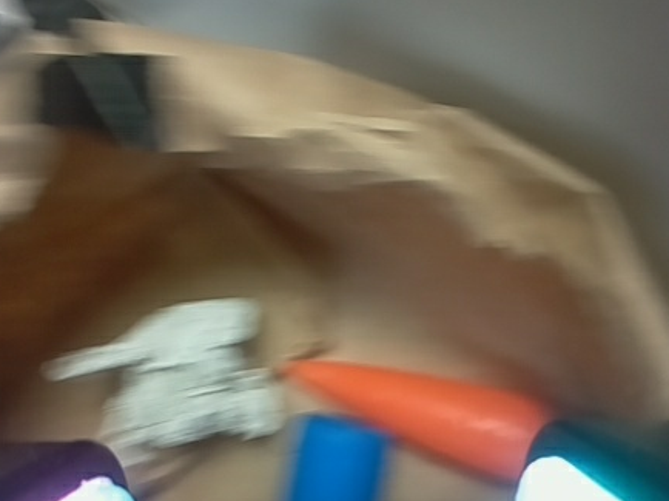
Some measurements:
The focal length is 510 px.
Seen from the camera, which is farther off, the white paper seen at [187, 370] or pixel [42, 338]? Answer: Pixel [42, 338].
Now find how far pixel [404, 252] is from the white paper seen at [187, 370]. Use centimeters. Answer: Approx. 9.2 centimetres.
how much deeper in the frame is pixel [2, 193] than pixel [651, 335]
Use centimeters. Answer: Approx. 2.3 centimetres.
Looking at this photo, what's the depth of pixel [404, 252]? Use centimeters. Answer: Approx. 19.9 centimetres.
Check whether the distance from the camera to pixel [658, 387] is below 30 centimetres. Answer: Yes.
